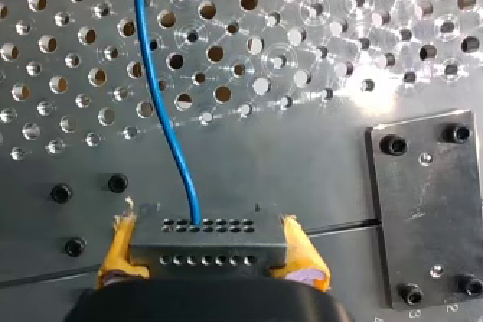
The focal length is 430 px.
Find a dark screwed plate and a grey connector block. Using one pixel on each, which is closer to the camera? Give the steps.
Dark screwed plate: at (431, 205), depth ≈ 22.1 cm
Grey connector block: at (206, 250), depth ≈ 10.7 cm
Compare the depths: 10.7 < 22.1
Closer to the camera: grey connector block
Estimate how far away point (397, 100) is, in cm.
21.5
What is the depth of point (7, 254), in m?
0.24
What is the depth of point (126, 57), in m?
0.22
